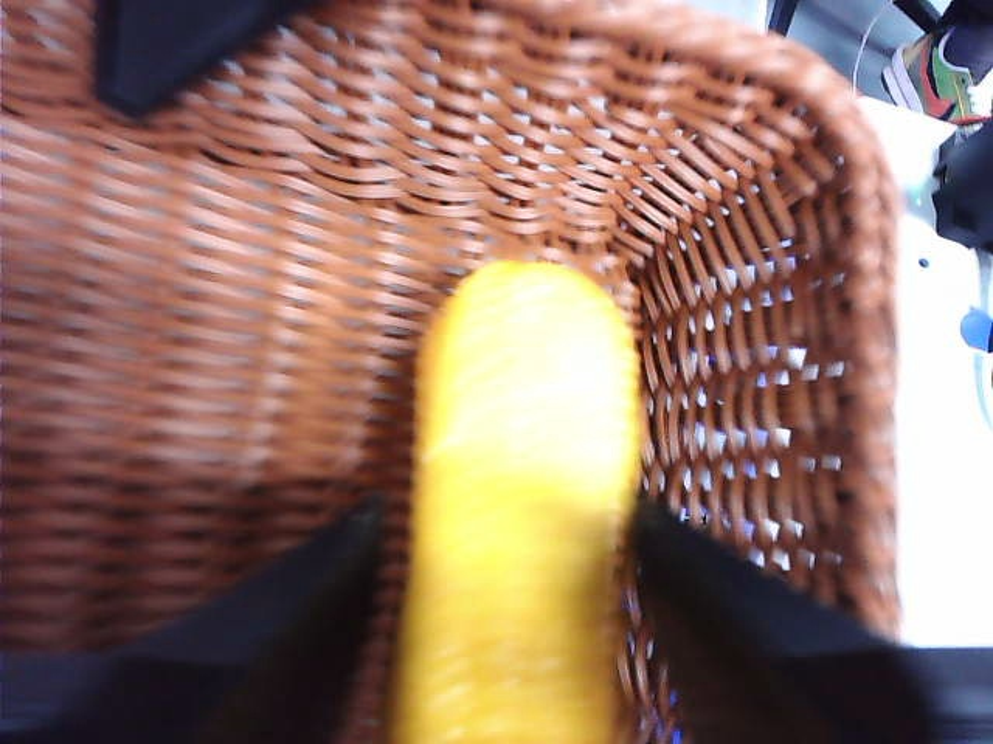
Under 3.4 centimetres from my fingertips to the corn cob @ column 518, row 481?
Yep
